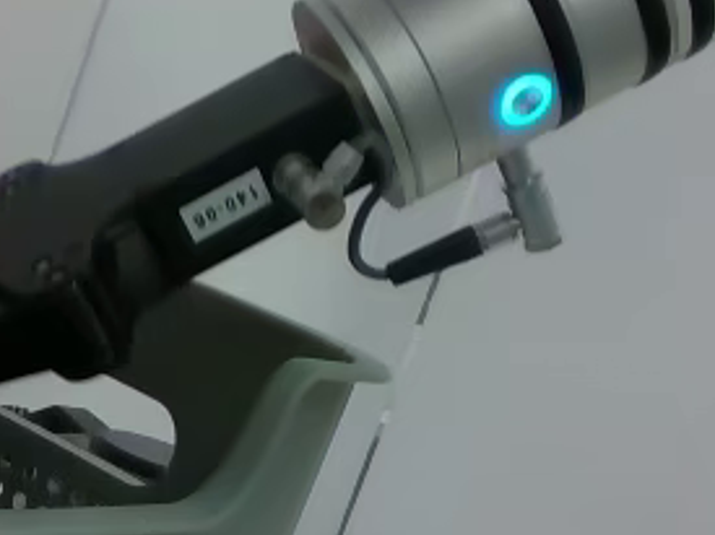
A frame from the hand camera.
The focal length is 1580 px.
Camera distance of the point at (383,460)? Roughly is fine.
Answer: 102 cm
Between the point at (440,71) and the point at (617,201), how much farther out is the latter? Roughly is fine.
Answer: 59 cm
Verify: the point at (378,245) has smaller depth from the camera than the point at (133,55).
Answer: No
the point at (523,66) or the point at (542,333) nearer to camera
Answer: The point at (523,66)
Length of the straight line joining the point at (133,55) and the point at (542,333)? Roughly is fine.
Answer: 39 cm
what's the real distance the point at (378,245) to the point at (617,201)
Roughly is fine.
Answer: 15 cm
